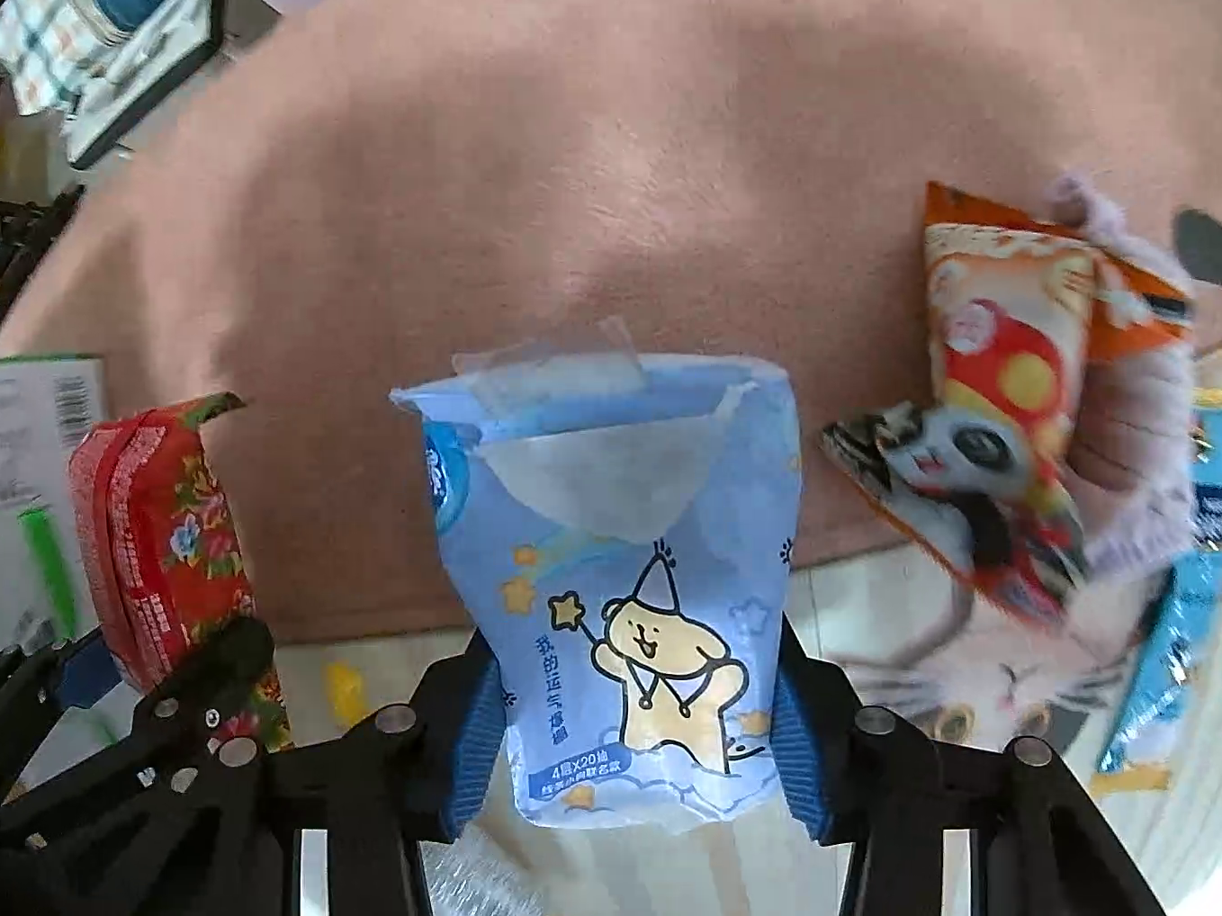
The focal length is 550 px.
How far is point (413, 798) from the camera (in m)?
0.061
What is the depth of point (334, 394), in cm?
14.4
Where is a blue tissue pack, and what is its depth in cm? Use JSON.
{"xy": [628, 579], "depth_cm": 8.8}
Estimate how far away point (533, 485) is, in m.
0.086
